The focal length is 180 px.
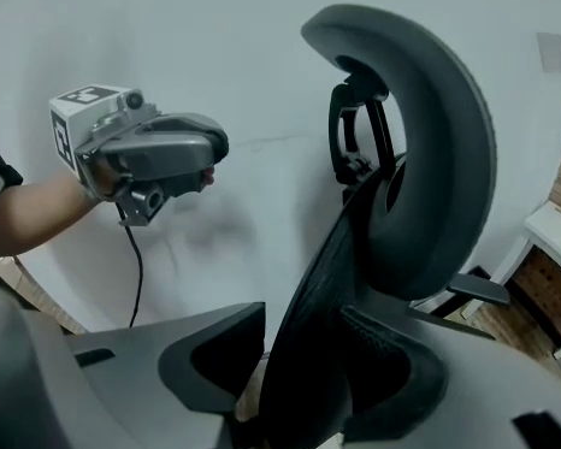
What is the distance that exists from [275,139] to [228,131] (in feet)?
0.290

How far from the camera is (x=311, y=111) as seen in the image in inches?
12.17

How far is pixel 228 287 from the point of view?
1.509 ft

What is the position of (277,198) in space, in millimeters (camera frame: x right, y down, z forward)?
(-7, -57, 392)

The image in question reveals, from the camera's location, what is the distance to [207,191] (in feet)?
1.198

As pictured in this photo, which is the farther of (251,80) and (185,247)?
(185,247)

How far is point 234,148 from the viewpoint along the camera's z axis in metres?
0.329

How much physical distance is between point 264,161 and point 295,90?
0.483 ft

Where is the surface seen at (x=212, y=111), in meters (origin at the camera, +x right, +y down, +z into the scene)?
(-0.126, -0.199, 0.288)

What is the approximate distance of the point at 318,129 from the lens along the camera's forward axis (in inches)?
12.93

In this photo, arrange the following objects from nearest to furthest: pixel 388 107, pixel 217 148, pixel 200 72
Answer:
1. pixel 217 148
2. pixel 200 72
3. pixel 388 107

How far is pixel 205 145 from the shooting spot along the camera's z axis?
0.127 m

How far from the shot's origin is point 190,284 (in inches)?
17.47

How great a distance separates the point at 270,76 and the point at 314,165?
0.631ft

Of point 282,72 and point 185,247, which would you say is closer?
point 282,72

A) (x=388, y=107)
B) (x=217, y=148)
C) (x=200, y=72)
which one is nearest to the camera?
(x=217, y=148)

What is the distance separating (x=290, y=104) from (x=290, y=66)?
0.068 meters

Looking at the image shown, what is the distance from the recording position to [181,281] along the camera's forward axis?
43.8 centimetres

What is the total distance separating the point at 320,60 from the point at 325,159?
195mm

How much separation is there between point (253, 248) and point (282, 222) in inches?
3.69

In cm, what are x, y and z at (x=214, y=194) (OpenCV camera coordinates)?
(-13.6, -6.2, 37.0)

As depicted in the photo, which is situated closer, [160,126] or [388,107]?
[160,126]

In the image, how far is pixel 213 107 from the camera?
0.285m
